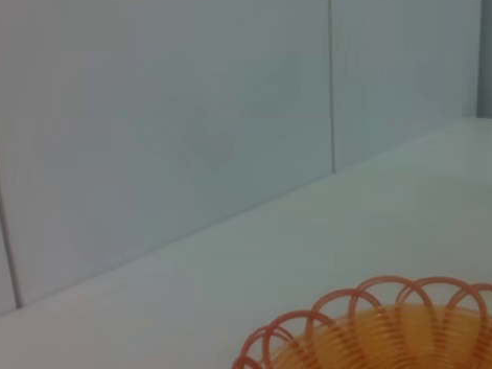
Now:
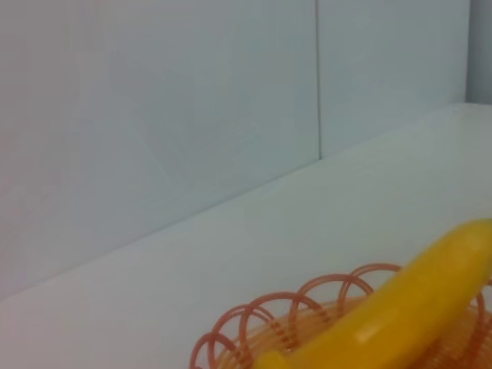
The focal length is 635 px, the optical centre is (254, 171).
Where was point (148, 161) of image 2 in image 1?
[168, 173]
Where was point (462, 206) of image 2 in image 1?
[473, 217]
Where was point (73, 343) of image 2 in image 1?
[98, 346]
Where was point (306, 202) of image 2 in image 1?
[320, 213]
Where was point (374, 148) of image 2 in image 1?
[386, 161]
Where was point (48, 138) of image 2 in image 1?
[73, 151]
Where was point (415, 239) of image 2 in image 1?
[427, 249]
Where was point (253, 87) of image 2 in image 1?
[268, 101]
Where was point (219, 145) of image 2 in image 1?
[236, 158]
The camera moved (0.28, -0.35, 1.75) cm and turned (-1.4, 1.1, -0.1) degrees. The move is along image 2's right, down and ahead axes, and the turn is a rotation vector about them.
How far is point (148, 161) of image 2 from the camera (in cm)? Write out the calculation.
Match in image 1: (168, 173)
Lens distortion: small
Corrected for the turn = (168, 173) rotated by (1.4, -1.1, 0.1) degrees = (156, 157)
Parallax in x = 156 - 148 = 8 px, too small to triangulate
Depth ~ 52.5 cm
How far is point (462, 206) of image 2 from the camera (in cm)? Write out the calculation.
Match in image 1: (473, 217)
Lens distortion: small
Corrected for the turn = (473, 217) rotated by (1.4, -1.1, 0.1) degrees = (459, 202)
Parallax in y = 202 - 206 = -4 px, too small to triangulate
Depth ~ 56.7 cm
